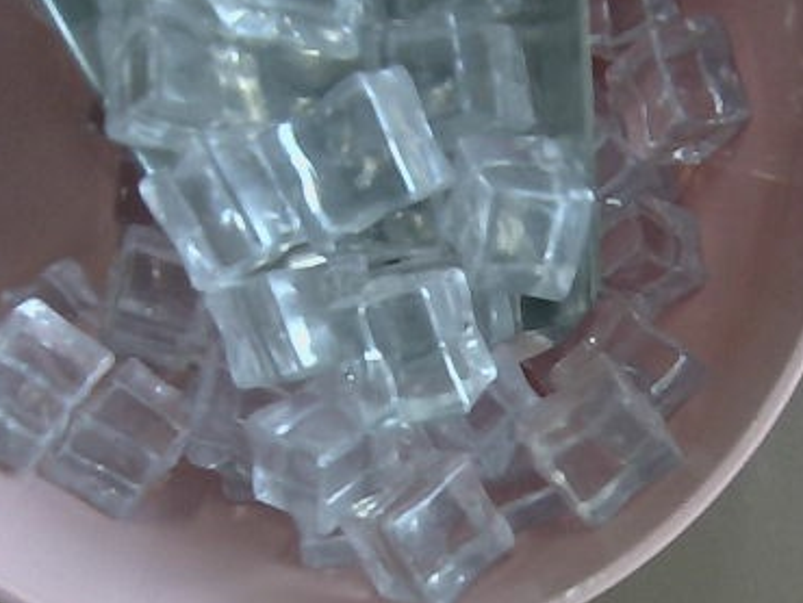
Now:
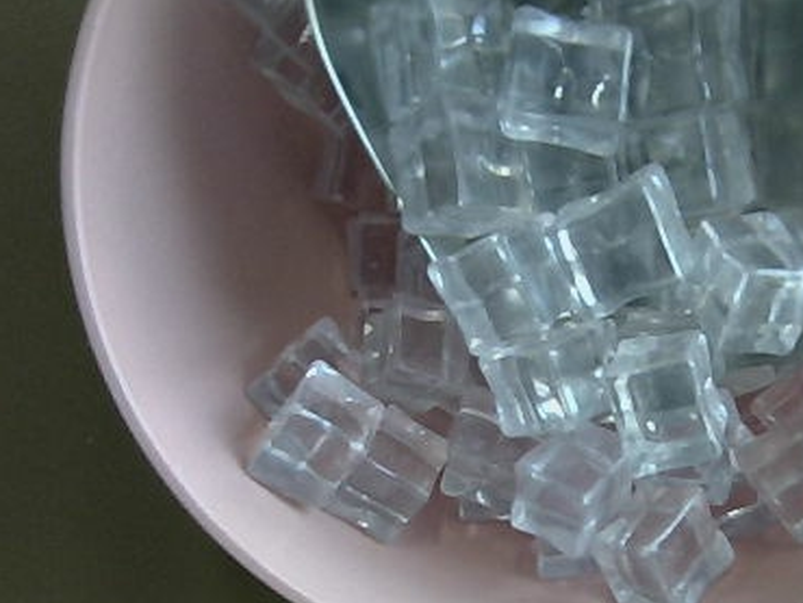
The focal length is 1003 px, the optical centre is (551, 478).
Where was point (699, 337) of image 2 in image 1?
[457, 275]
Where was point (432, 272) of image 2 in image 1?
[145, 188]
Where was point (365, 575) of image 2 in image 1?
[72, 551]
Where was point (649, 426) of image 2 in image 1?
[398, 378]
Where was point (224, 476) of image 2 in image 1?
out of view
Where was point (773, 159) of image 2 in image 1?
[545, 72]
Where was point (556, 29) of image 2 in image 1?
out of view
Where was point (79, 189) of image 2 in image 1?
out of view
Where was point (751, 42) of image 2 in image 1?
out of view
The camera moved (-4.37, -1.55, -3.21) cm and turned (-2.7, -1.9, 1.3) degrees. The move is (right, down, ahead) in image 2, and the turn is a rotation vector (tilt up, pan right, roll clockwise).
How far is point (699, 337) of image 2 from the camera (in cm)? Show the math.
In image 1: (457, 275)
Lens distortion: small
With the camera's turn undone = (457, 275) rotated by (2.7, 1.9, -1.3) degrees = (484, 228)
Parallax in x = 484 − 699 = -215 px
Pixels from centre = 484 − 551 = -67 px
Depth = (focal length × move right − pixels from centre × move ahead) / parallax = (1003 × (-4.37) − (-67) × (-3.21)) / (-215) = (-4383.11 − 215.07) / (-215) = -4598.18 / (-215) = 21.4 cm
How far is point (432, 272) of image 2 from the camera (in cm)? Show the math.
In image 1: (145, 188)
Lens distortion: small
With the camera's turn undone = (145, 188) rotated by (2.7, 1.9, -1.3) degrees = (171, 149)
Parallax in x = 171 − 432 = -261 px
Pixels from centre = 171 − 551 = -380 px
Depth = (focal length × move right − pixels from centre × move ahead) / parallax = (1003 × (-4.37) − (-380) × (-3.21)) / (-261) = (-4383.11 − 1219.8) / (-261) = -5602.91 / (-261) = 21.5 cm
